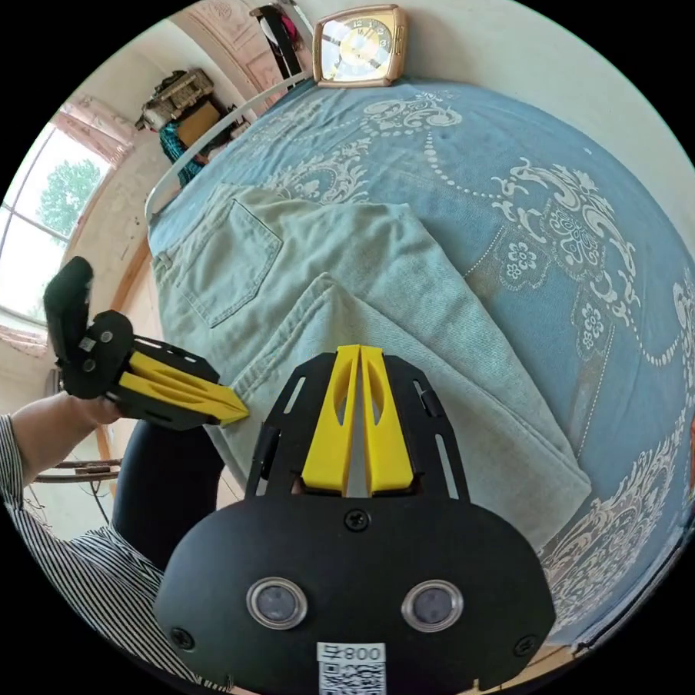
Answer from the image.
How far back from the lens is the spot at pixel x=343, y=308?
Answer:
I'd estimate 213 mm.
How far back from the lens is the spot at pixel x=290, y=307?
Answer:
I'd estimate 251 mm.
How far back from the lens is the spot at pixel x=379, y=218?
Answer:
I'd estimate 228 mm.
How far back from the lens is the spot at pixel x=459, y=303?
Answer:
I'd estimate 191 mm.
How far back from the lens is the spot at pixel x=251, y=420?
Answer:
I'd estimate 214 mm.
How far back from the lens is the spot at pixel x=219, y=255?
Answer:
I'd estimate 315 mm.
